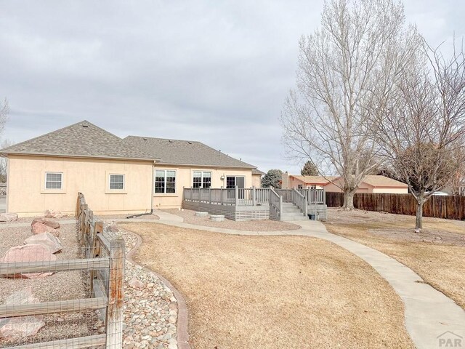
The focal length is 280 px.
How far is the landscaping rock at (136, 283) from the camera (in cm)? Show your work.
Edges: (128, 284), (144, 284)
Real size ≈ 27.6 cm
Size in the image = 144 − 128 = 16 px
Distance = focal length × real size ÷ size in the image = 280 × 27.6 ÷ 16 = 483.0 cm
